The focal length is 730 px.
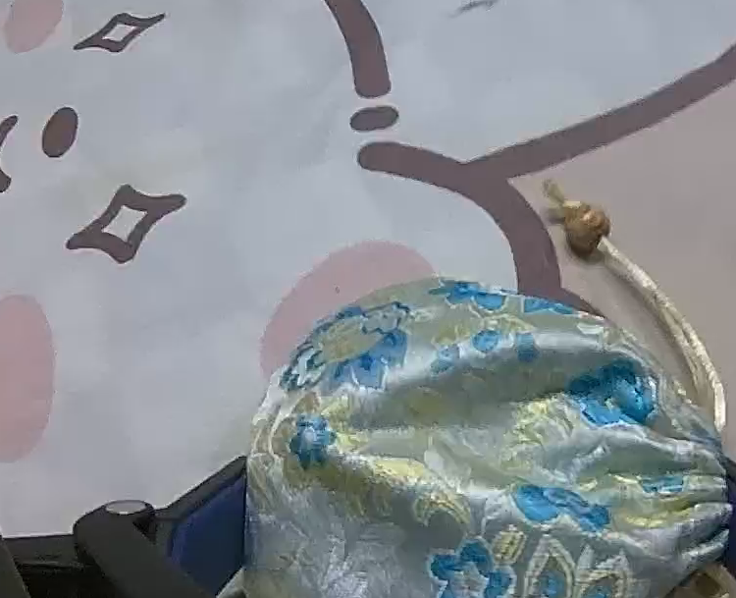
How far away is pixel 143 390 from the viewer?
0.179m

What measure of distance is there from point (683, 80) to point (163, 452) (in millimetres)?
202

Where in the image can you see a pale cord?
[671, 326]

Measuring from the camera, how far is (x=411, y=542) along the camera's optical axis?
0.115 metres

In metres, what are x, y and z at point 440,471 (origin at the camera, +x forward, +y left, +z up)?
(0.118, -0.011, -0.028)

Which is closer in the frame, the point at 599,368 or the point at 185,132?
the point at 599,368

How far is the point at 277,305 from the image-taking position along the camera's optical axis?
0.189 metres

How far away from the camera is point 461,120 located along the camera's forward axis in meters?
0.220

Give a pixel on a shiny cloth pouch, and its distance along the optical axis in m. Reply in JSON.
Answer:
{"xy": [486, 475], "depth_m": 0.118}

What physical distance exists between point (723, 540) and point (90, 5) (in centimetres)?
29.3

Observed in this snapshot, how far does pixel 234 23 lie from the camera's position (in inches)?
10.10

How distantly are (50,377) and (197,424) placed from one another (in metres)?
0.046

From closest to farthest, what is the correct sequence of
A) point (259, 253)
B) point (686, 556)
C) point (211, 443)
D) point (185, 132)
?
point (686, 556), point (211, 443), point (259, 253), point (185, 132)

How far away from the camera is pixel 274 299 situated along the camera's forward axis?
0.190 meters

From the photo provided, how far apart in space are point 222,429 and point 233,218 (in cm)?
6.3

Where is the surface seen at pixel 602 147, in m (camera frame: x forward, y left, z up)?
(0.211, -0.070, 0.046)

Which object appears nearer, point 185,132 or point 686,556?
point 686,556

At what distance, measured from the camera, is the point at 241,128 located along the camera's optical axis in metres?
0.225

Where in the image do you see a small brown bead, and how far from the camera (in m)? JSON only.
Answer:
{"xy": [586, 228], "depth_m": 0.187}

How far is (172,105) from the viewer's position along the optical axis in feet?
0.769
